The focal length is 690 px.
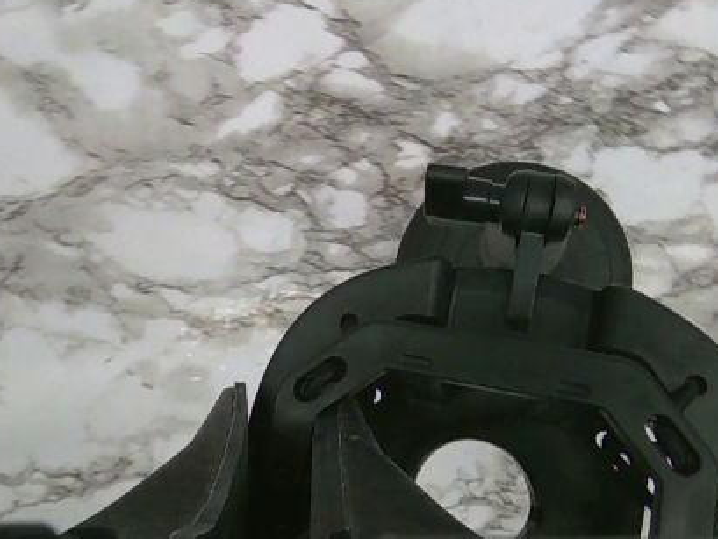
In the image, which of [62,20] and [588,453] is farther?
[62,20]

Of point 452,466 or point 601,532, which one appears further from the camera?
point 452,466

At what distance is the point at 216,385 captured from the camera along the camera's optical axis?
365 millimetres

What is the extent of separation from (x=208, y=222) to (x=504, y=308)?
26.2 centimetres

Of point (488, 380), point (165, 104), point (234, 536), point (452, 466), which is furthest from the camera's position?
point (165, 104)

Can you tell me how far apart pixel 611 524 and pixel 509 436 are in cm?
2.9

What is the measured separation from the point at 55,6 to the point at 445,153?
236 mm

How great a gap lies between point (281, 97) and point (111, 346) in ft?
0.54

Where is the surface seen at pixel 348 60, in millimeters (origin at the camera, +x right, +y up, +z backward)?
(-6, 113, -382)

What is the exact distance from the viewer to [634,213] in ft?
1.20

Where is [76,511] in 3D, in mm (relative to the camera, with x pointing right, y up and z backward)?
(-155, -132, -359)

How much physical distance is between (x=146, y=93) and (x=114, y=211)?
0.07 metres

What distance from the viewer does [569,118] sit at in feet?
1.23

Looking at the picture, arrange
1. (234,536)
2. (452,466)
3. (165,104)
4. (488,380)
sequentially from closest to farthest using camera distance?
(234,536), (488,380), (452,466), (165,104)

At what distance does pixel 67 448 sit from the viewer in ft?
1.19

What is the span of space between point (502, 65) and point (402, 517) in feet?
1.11

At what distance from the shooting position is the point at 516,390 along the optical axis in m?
0.13

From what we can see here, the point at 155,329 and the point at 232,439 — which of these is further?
the point at 155,329

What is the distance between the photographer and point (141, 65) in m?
0.39

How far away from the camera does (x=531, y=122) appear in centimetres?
37.4

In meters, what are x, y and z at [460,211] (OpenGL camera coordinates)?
(0.021, 0.012, -0.144)

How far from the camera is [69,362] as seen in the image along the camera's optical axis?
1.211ft

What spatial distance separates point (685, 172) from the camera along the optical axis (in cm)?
36.8
